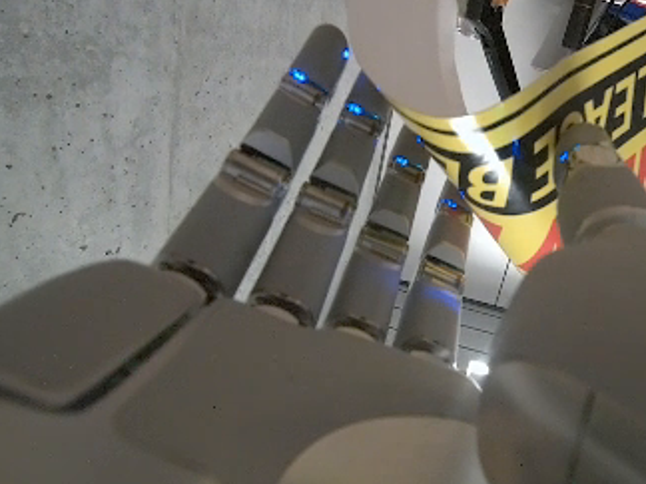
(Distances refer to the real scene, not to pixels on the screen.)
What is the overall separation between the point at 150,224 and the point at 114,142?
0.137m

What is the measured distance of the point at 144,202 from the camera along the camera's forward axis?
66.4cm

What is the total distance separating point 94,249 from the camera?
1.971ft

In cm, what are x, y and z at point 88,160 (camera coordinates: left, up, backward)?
(23.9, 8.3, -55.2)

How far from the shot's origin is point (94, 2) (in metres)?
0.498

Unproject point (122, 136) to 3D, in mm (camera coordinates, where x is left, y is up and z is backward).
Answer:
(222, 116, -589)

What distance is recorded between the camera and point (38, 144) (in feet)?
1.606

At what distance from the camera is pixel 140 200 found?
2.136ft

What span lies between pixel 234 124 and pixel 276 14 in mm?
219

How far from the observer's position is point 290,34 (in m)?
0.948

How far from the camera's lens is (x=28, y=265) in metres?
0.523

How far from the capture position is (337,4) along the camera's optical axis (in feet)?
3.841

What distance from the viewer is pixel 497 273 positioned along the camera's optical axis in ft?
8.478

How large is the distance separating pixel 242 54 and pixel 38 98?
0.373m

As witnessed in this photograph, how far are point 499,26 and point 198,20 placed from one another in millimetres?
575

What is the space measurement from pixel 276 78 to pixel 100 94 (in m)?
0.451

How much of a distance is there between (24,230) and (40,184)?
4.2 centimetres

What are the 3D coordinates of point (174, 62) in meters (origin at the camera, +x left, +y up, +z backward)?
(0.182, 0.217, -0.633)
